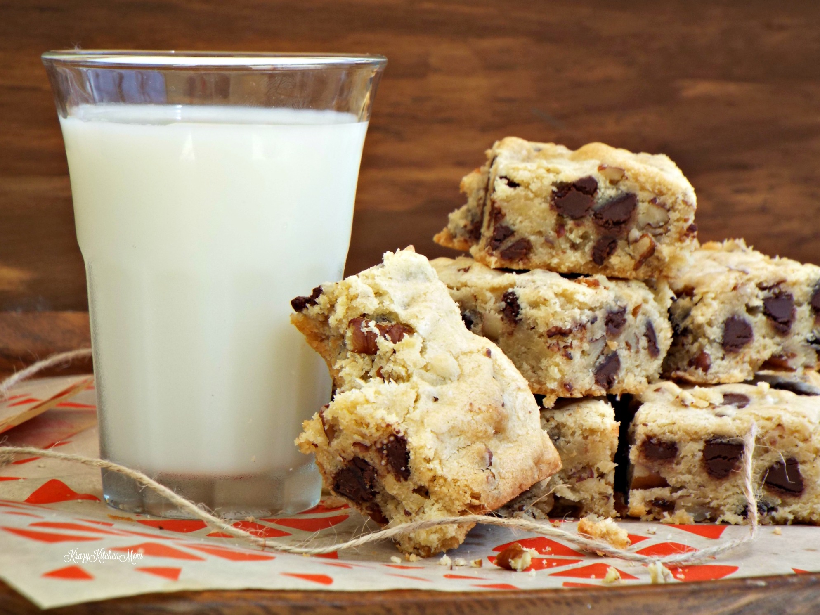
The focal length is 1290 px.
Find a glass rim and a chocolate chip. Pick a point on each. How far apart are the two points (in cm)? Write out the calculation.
Glass rim: pixel (207, 59), depth ≈ 29.3 cm
Chocolate chip: pixel (397, 456), depth ≈ 28.1 cm
Gap in the image plane ≈ 9.9 cm
Depth gap = 29.3 - 28.1 = 1.2 cm
Distance = √(gap in the image plane² + depth gap²) = √(9.9² + 1.2²) = 10.0 cm
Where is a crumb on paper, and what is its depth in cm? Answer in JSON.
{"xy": [603, 531], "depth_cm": 30.0}
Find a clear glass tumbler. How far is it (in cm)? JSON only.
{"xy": [210, 257], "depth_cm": 29.9}
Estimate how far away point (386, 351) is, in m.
0.294
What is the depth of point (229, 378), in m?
0.309
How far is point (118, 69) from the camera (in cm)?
28.8
